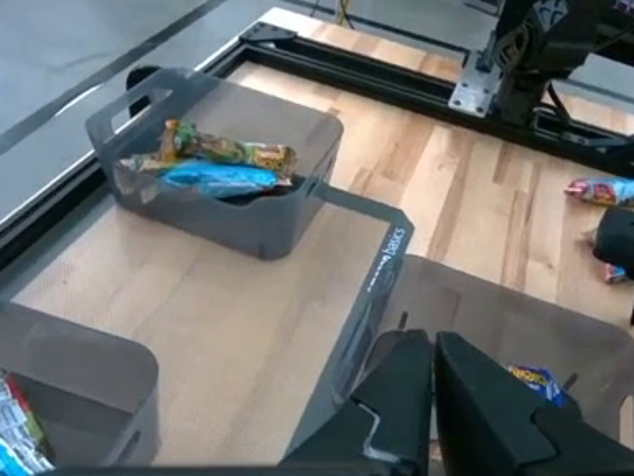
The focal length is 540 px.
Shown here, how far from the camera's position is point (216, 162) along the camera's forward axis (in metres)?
0.535

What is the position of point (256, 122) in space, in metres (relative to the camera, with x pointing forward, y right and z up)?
(0.569, -0.061, 0.119)

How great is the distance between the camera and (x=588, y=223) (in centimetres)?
56.1

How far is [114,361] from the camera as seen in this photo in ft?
1.129

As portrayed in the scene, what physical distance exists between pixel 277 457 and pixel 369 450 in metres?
0.327

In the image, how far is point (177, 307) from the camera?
0.445 metres

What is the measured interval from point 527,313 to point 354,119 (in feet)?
1.189

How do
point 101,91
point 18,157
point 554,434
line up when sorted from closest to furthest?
point 554,434
point 18,157
point 101,91

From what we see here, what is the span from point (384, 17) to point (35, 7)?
1674 millimetres

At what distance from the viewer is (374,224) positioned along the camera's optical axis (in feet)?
1.746

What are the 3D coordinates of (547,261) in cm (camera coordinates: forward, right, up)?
(51.3, 23.3, -2.3)

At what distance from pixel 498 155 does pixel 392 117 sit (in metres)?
0.141

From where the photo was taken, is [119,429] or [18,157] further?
[18,157]

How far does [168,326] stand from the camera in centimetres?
43.1

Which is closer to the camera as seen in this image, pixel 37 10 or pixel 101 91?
pixel 101 91

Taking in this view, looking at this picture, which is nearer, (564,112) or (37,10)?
(564,112)

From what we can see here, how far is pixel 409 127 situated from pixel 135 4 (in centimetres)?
250.6

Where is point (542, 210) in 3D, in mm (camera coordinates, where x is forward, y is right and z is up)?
(571, 252, 32)

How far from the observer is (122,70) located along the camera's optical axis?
2312 millimetres

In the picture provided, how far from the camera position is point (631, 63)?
2.701 feet

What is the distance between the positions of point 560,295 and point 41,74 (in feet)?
7.468

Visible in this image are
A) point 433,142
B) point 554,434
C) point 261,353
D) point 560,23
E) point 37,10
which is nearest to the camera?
point 554,434

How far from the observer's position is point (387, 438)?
0.062 meters
